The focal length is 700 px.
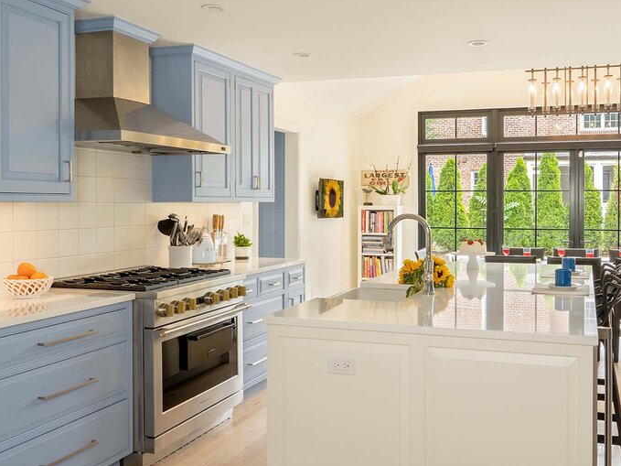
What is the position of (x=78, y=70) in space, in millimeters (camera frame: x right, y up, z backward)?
(-1280, 897, -3948)

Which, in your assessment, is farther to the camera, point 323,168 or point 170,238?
point 323,168

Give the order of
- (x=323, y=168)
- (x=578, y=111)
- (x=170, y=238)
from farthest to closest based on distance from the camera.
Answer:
(x=323, y=168), (x=578, y=111), (x=170, y=238)

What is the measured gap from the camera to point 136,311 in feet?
11.6

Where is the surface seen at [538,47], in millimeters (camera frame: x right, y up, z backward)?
(1447, 1178, -4435)

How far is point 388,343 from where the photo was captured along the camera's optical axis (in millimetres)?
2586

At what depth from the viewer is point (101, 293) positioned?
3.50 metres

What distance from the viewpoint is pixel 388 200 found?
878 centimetres

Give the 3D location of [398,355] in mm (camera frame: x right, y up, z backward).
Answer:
(326, -454, -2570)

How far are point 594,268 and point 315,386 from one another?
4303mm

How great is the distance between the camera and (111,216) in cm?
435

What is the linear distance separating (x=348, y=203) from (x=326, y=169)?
0.96m

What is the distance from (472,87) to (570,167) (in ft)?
4.99

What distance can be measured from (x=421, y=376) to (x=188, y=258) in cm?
261

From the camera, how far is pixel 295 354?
273 centimetres

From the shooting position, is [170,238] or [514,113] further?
[514,113]

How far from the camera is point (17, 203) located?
3.66m

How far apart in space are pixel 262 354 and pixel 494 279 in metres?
1.73

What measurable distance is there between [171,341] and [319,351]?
4.20ft

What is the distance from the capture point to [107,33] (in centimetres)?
392

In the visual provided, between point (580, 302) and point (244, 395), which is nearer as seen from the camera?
point (580, 302)

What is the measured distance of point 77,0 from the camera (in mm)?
3508

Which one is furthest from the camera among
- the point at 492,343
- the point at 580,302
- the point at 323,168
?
the point at 323,168
